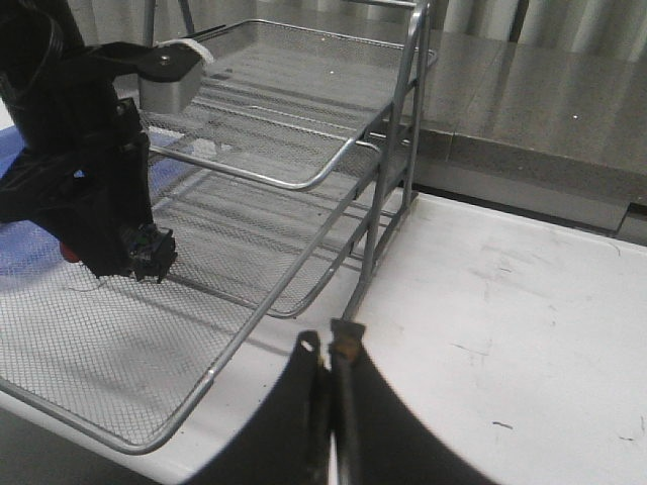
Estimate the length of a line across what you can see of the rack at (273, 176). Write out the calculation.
Real size ≈ 40.8 cm
Edge pixels: (36, 406), (429, 28)
Size in the image = √((429 - 36)² + (406 - 28)²) = 545 px
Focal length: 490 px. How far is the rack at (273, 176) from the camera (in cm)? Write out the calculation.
Distance = focal length × real size / size in the image = 490 × 40.8 / 545 = 36.7 cm
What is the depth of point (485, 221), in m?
0.612
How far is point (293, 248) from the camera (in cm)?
52.7
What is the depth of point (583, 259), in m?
0.560
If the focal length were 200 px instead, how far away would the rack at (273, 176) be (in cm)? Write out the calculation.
Distance = focal length × real size / size in the image = 200 × 40.8 / 545 = 15.0 cm
